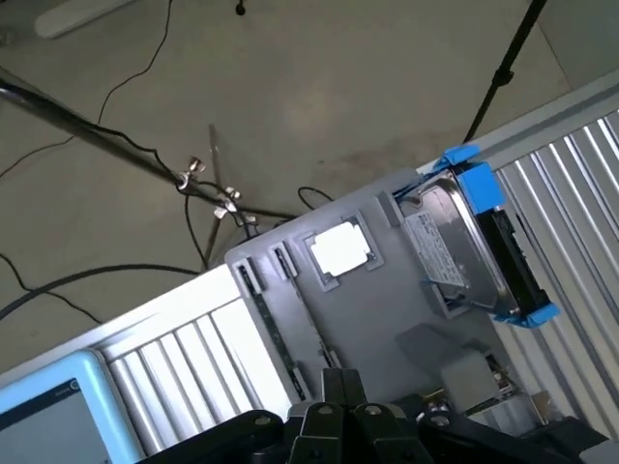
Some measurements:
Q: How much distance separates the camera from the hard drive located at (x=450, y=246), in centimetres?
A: 26.7 centimetres
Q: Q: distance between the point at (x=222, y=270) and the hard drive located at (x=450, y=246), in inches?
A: 8.5 inches
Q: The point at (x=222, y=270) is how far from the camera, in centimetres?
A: 37.8 centimetres
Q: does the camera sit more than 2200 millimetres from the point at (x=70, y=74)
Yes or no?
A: no
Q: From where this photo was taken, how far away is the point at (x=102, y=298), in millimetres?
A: 1220 millimetres
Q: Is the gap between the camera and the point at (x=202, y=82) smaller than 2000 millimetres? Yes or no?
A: yes
